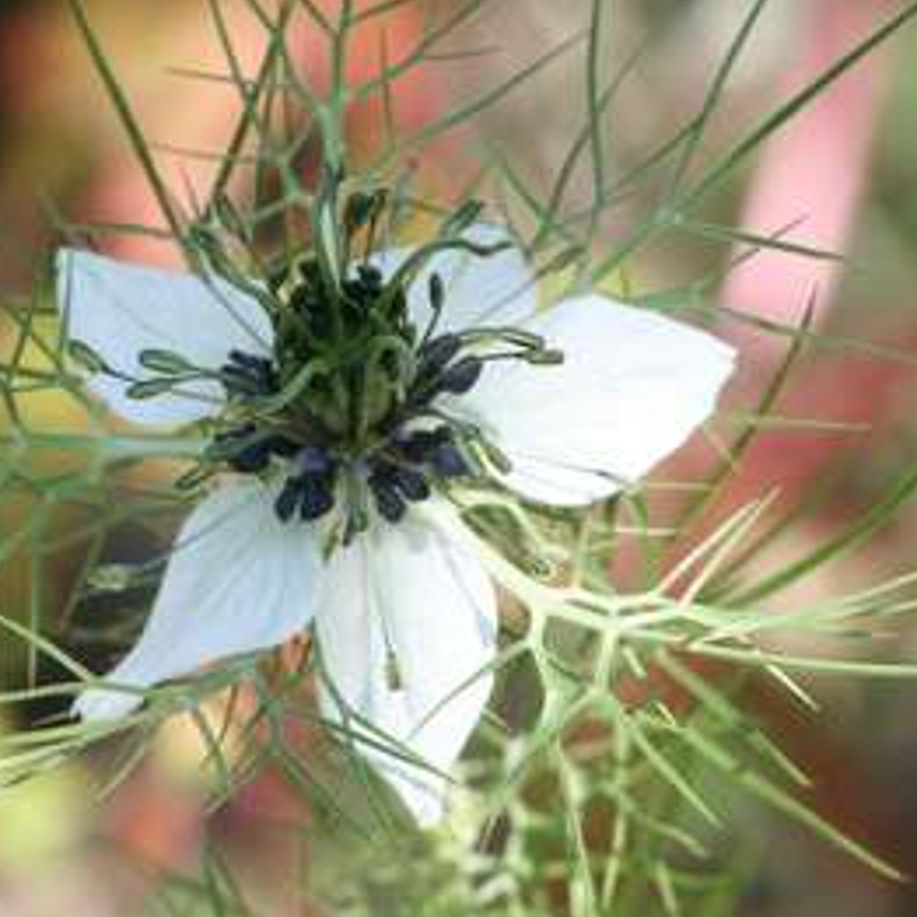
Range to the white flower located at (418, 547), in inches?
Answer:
8.0 in
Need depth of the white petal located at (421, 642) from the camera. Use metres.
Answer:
0.200 m
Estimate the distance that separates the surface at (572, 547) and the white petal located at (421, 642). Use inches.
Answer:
0.6 in
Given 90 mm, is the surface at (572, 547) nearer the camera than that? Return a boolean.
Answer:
false
